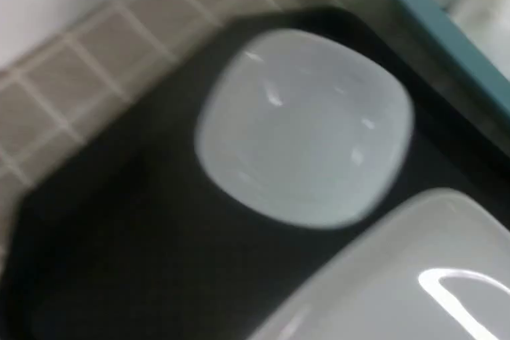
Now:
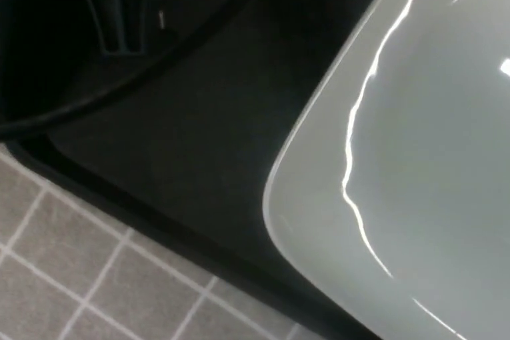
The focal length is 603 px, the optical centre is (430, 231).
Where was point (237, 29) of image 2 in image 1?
[207, 266]
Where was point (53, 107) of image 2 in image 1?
[37, 297]
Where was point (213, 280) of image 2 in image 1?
out of view
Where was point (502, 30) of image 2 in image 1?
[400, 303]
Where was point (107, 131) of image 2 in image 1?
[79, 324]
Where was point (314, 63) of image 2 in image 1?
[261, 301]
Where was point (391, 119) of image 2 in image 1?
out of view
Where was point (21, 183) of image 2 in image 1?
out of view
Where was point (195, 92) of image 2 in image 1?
[161, 306]
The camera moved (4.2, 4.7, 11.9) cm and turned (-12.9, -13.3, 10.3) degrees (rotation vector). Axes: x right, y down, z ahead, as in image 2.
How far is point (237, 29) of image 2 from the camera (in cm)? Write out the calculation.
Match in image 1: (207, 266)
Lens distortion: small
Corrected for the turn = (207, 266) rotated by (12.9, 13.3, -10.3) degrees = (352, 157)
Disparity in y = 157 - 29 = 128 px
Pixels from centre = 157 - 231 = -74 px
Depth = (focal length · move down - pixels from centre · move ahead) / disparity = (603 · 4.7 - (-74) · 11.9) / 128 = (2834.1 - (-880.6)) / 128 = 3714.7 / 128 = 29.0 cm
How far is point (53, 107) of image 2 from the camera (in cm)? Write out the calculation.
Match in image 1: (37, 297)
Lens distortion: small
Corrected for the turn = (37, 297) rotated by (12.9, 13.3, -10.3) degrees = (219, 211)
Disparity in x = 219 - 53 = 166 px
Pixels from centre = 219 - 430 = -211 px
Depth = (focal length · move right - pixels from centre · move ahead) / disparity = (603 · 4.2 - (-211) · 11.9) / 166 = (2532.6 - (-2510.9)) / 166 = 5043.5 / 166 = 30.4 cm
